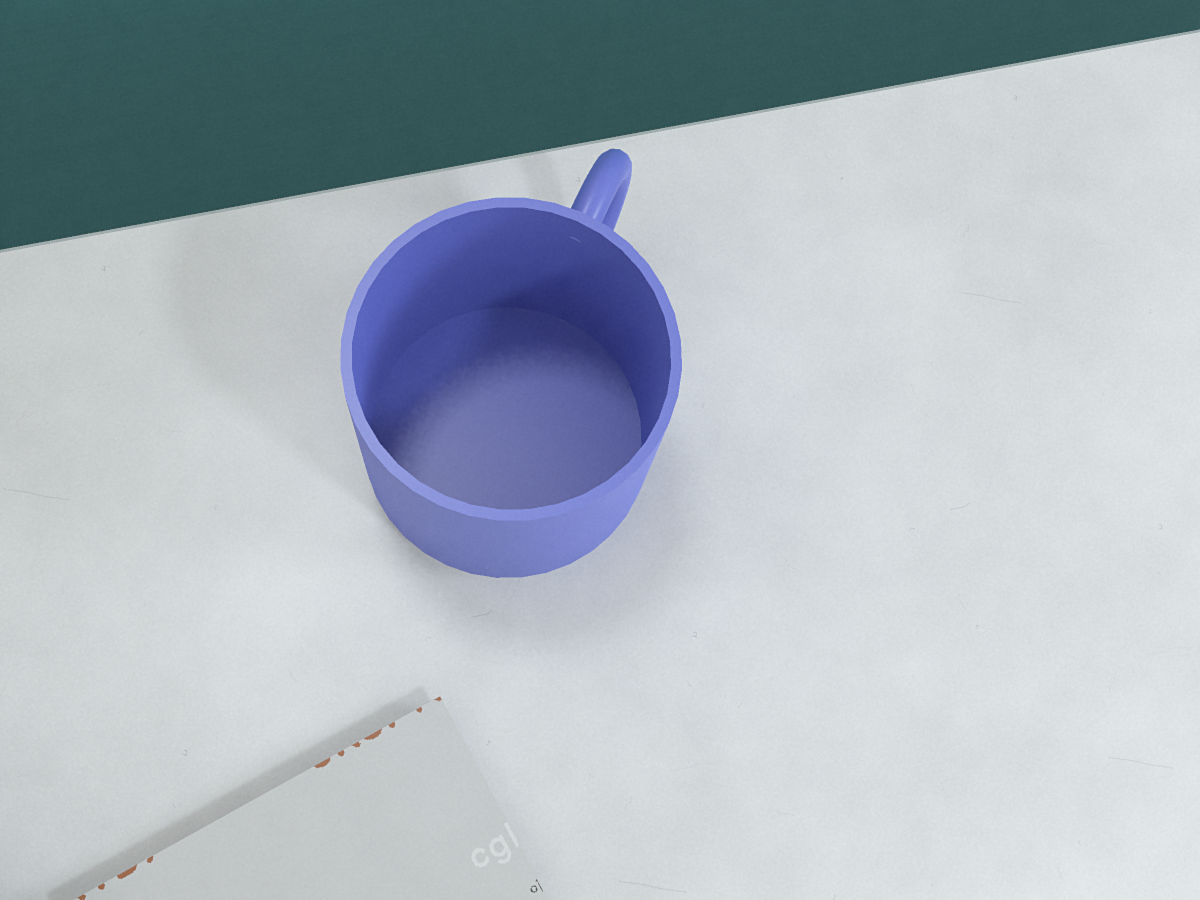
farther from camera: the spot at x=507, y=856 or the spot at x=713, y=63? Reply in plain English.
The spot at x=713, y=63 is deeper.
What's the camera depth reading for the mug at pixel x=512, y=377? Reply in plain English.
About 48.2 cm.
Roughly how far is the spot at x=426, y=371 from the mug at pixel x=512, y=377 in the actual scene? Reply in plain English.
Around 2.8 cm.
